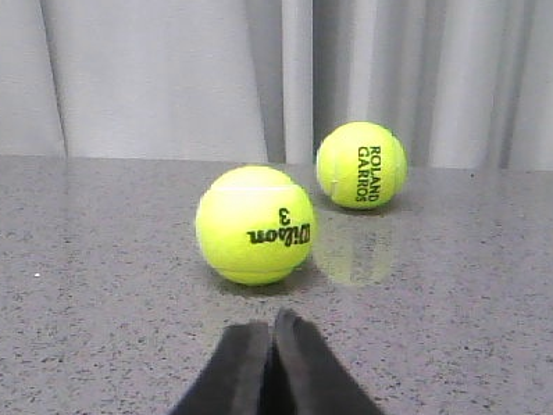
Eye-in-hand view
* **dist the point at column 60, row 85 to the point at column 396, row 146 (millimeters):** 342
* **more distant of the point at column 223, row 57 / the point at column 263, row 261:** point at column 223, row 57
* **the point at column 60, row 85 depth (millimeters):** 663
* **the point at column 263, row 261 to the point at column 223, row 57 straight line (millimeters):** 326
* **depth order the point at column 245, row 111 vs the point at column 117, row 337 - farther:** point at column 245, row 111
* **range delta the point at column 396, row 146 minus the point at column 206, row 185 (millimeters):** -78
